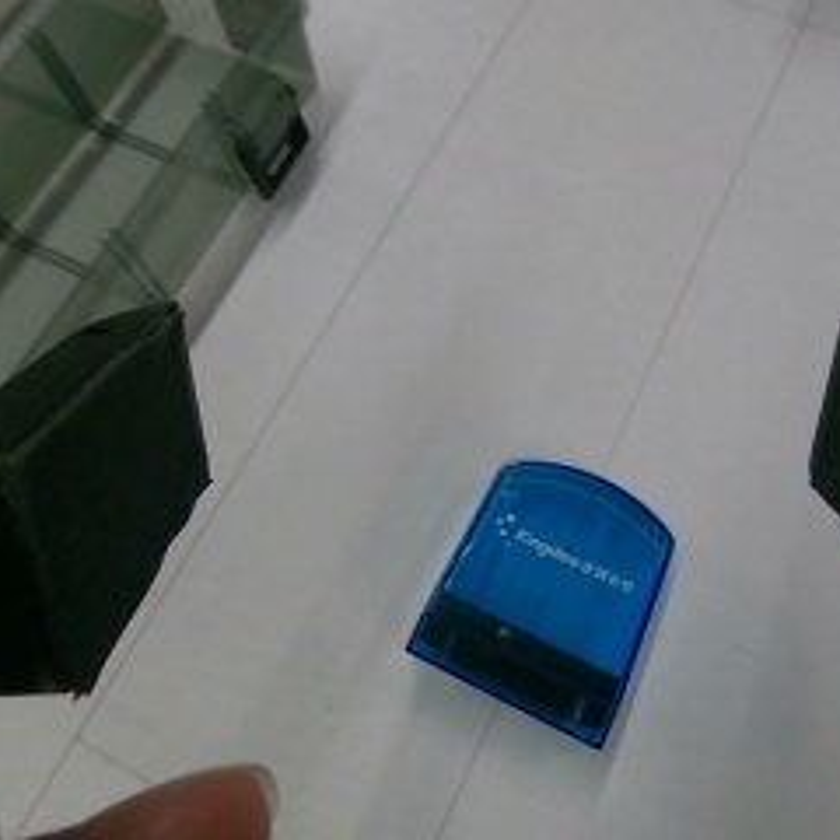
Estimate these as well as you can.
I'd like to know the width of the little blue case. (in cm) Approximately 4.9 cm
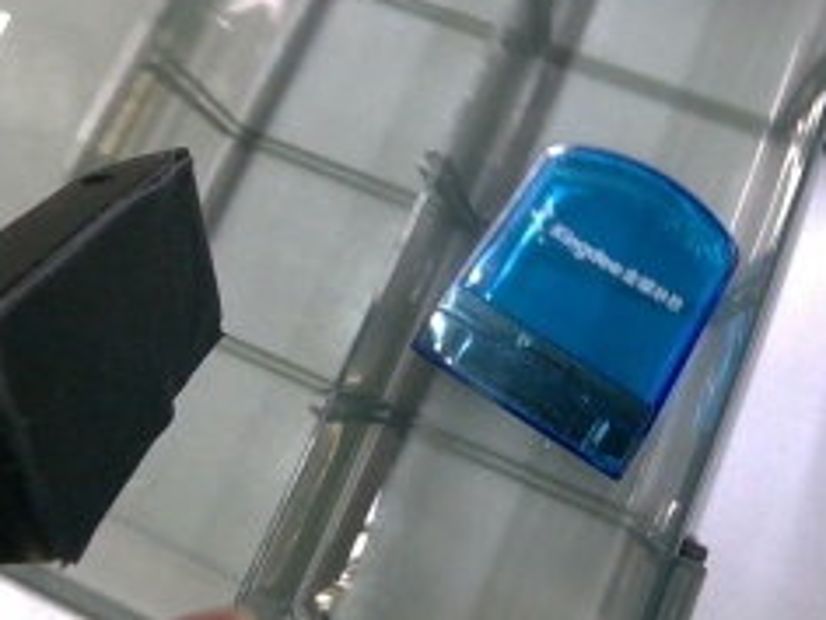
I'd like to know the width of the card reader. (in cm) Approximately 4.8 cm
